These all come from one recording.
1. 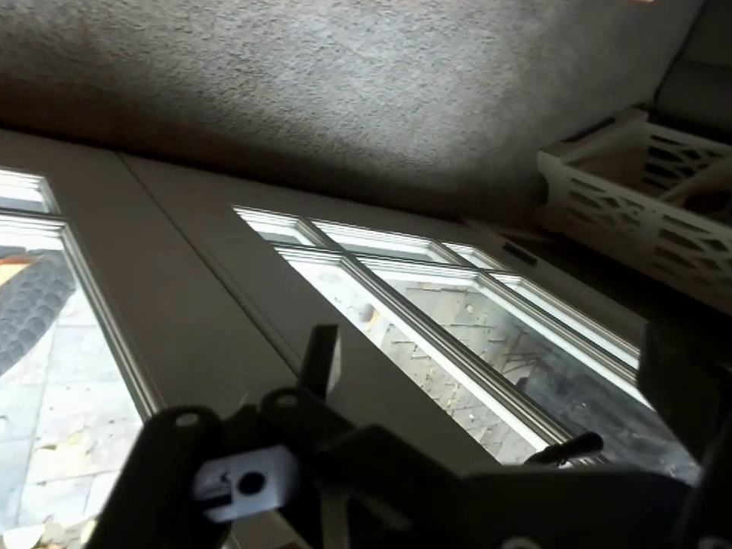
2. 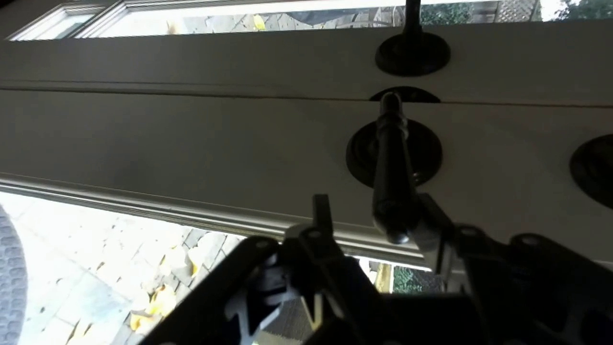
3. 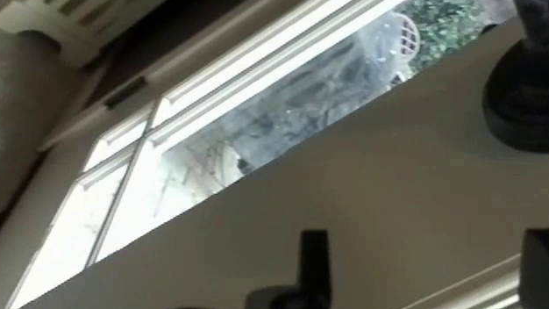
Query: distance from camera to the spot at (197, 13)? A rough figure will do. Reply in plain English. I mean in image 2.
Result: The range from the camera to the spot at (197, 13) is 2 ft.
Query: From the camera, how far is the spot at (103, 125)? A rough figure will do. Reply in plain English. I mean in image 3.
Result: The image puts the spot at (103, 125) at a depth of 5 ft.
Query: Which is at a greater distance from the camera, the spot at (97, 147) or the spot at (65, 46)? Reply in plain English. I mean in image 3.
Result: Of the two, the spot at (97, 147) and the spot at (65, 46), the farther is the spot at (65, 46).
